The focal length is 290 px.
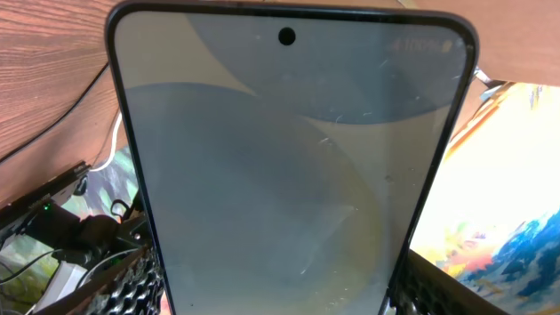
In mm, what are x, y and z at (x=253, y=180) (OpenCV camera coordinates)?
(-7, 6, 76)

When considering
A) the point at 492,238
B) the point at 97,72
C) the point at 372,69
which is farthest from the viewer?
the point at 492,238

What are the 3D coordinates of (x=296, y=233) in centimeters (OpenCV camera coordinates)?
(0.5, 2.2, 8.4)

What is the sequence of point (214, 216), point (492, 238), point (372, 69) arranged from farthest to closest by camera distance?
point (492, 238) > point (214, 216) > point (372, 69)

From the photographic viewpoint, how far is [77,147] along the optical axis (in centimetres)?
55.0

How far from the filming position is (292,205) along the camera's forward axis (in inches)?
3.12

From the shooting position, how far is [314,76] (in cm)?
6.3

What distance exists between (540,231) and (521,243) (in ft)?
0.24

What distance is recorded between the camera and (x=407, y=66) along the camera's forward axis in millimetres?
61

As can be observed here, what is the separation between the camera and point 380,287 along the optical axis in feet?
0.30

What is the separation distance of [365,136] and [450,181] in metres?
1.09

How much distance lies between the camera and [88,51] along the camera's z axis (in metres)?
0.39

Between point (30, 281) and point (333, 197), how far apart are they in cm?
192.1

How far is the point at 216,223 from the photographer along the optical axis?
0.08 meters

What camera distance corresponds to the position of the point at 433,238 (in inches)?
43.22

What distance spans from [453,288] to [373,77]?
51 millimetres

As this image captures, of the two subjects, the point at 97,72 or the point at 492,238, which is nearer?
the point at 97,72

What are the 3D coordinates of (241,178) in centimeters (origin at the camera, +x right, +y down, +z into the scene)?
(-1.0, 0.5, 7.6)

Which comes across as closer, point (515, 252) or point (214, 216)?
point (214, 216)

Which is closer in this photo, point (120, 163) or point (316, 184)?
point (316, 184)

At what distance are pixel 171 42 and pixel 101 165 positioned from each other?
2.666 ft

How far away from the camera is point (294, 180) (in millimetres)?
75
